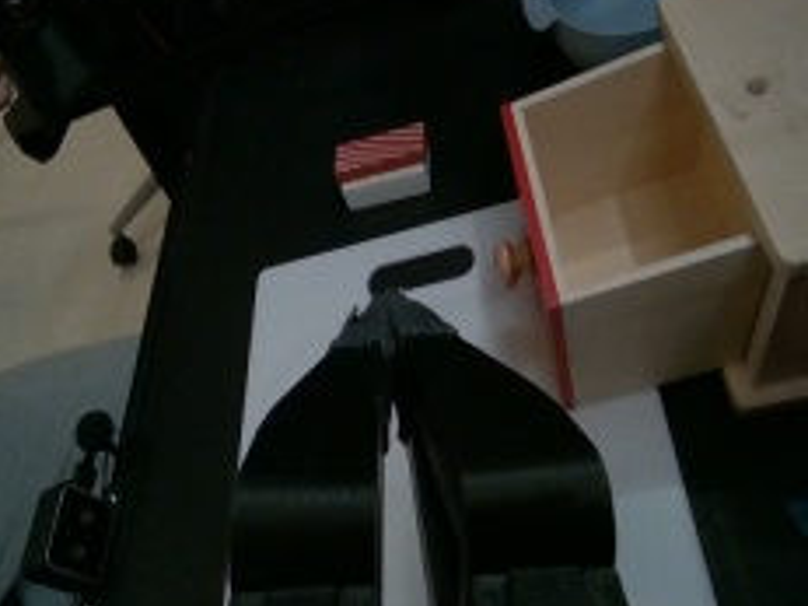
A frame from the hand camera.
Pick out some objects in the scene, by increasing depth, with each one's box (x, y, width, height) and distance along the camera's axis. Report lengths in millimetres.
- black camera device: [21, 413, 94, 179], 352 mm
- red and white block: [336, 123, 94, 87], 415 mm

